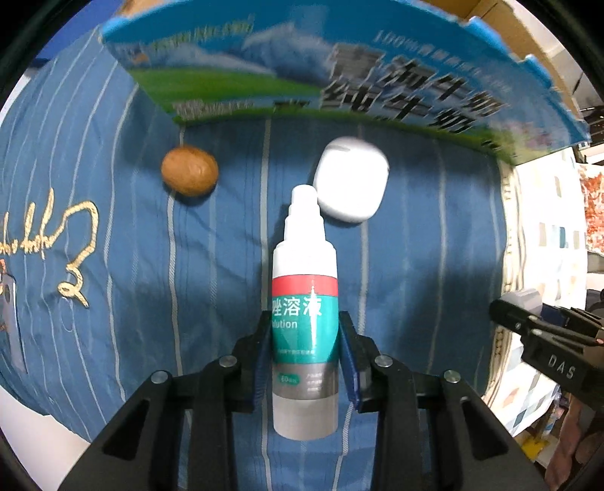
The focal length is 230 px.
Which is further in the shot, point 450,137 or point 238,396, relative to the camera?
point 450,137

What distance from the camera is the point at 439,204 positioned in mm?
130

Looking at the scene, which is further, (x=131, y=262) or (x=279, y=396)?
(x=131, y=262)

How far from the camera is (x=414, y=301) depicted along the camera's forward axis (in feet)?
0.41

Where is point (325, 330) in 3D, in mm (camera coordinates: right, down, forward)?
(9, 31, 93)

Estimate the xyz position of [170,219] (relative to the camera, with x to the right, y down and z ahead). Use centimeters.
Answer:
(-8.3, -2.3, 12.6)

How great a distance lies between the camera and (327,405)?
0.09 m

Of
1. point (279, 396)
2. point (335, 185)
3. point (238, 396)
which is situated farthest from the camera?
point (335, 185)

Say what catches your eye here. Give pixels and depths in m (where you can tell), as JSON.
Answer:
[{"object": "white earbud case", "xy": [351, 183], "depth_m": 0.115}, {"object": "white spray bottle", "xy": [304, 302], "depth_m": 0.093}, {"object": "brown walnut", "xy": [189, 170]}, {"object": "blue striped cloth", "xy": [415, 264], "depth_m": 0.124}]

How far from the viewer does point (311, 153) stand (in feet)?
0.42

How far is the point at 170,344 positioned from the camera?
12.5 centimetres

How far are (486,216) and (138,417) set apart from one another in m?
0.22

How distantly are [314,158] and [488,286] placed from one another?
0.15 meters

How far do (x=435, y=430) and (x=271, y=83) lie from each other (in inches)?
6.80

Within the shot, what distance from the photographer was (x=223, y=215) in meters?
0.12

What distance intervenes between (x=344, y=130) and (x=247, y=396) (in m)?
0.15

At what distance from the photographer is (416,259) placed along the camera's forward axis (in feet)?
0.41

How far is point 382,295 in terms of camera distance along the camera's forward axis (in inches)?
4.84
